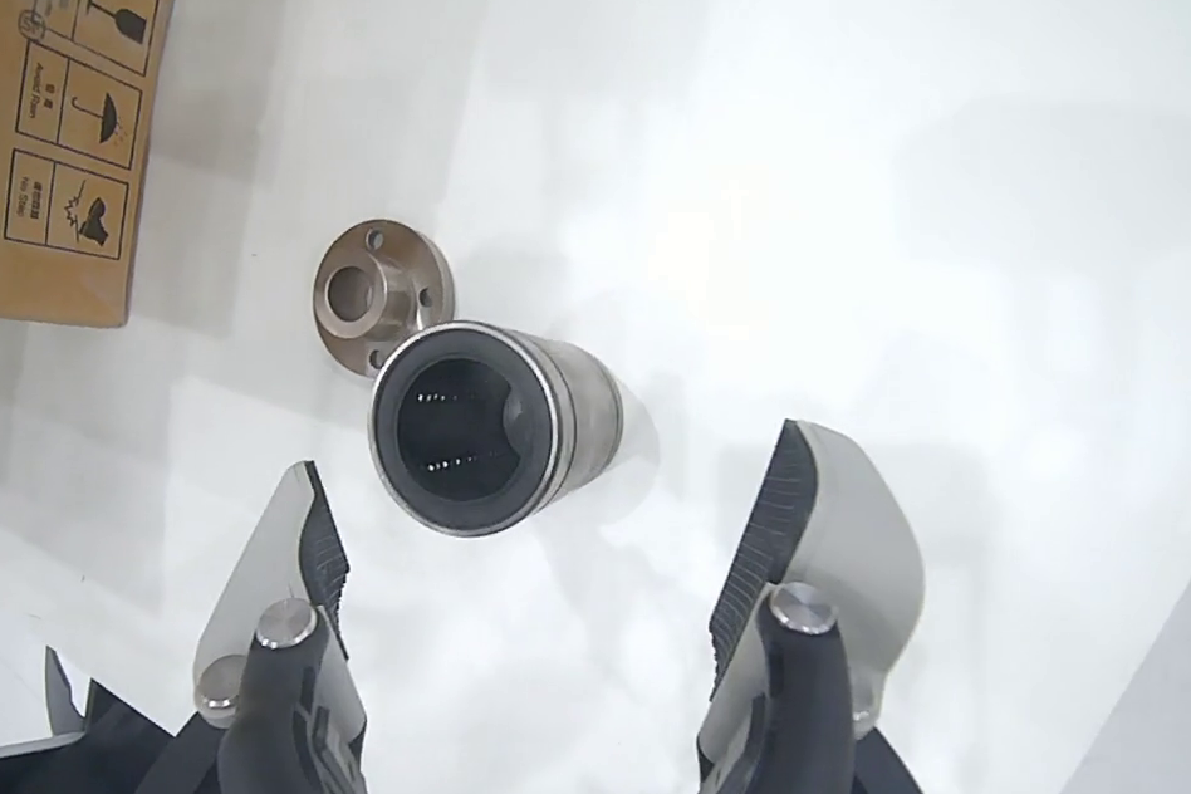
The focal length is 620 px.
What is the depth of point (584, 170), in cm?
19.9
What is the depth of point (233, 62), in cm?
24.2
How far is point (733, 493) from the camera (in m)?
0.194
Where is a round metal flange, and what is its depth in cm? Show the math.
Pixel: (382, 284)
Endpoints: (320, 332), (435, 248)
Size in pixels = sqrt((435 - 320)**2 + (332 - 248)**2) = 142 px
True size ~ 5.0 cm
Distance from the camera = focal length * true size / size in pixels = 620 * 5.0 / 142 = 21.8 cm
